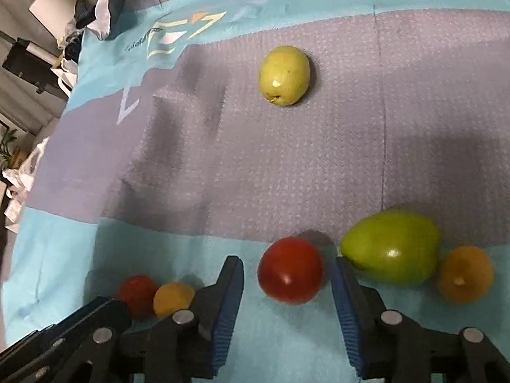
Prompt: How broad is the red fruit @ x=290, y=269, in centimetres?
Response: 3 centimetres

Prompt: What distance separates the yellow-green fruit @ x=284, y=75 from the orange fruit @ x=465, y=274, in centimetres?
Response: 15 centimetres

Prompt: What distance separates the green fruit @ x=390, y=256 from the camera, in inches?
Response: 4 inches

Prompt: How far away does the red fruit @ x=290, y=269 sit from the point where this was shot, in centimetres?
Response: 12 centimetres

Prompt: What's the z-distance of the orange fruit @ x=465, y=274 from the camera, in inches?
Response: 4 inches

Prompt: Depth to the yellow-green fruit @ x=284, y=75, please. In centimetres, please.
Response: 17 centimetres

